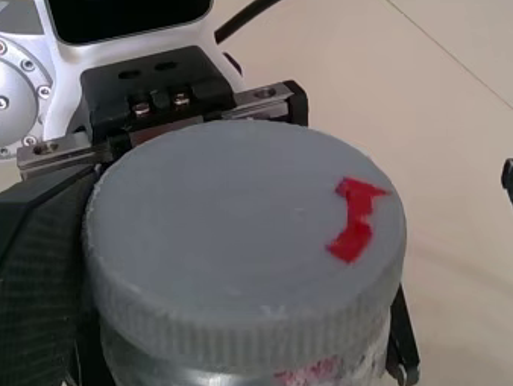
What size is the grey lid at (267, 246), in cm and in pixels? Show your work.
Actual size: about 4.3 cm
Opposite edges: (85, 246), (404, 246)
Size in pixels = 404 - 85 = 319 px
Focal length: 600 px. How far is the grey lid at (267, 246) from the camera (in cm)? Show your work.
Distance = focal length * actual size / size in pixels = 600 * 4.3 / 319 = 8.1 cm
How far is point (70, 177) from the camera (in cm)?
8.9
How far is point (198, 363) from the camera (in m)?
0.07
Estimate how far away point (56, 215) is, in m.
0.08
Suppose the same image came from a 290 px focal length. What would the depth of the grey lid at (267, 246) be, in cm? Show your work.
Distance = focal length * actual size / size in pixels = 290 * 4.3 / 319 = 3.9 cm
